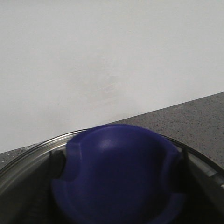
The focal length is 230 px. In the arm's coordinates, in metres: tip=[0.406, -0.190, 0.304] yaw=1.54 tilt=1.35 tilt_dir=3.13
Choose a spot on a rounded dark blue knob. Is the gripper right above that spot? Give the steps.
Rounded dark blue knob: pixel (117, 175)
Going straight down, the gripper lands at: (118, 168)
Offset right in the image ≈ -0.001 m
Offset up in the image ≈ -0.005 m
Image right, in the arm's axes = (cos(yaw), sin(yaw)) = (cos(1.54), sin(1.54)) = (0.031, 1.000)
Image up, in the arm's axes = (-sin(yaw), cos(yaw)) = (-1.000, 0.031)
Move = offset right × image right + offset up × image up = -0.001 × (0.031, 1.000) + (-0.005) × (-1.000, 0.031) = (0.005, -0.001) m
Goal = tip + move = (0.406, -0.190) + (0.005, -0.001) = (0.411, -0.191) m
Length of the move = √(0.005² + (-0.001)²) = 0.005 m
Lined up (within 0.02 m)? 0.005 < 0.02, so yes
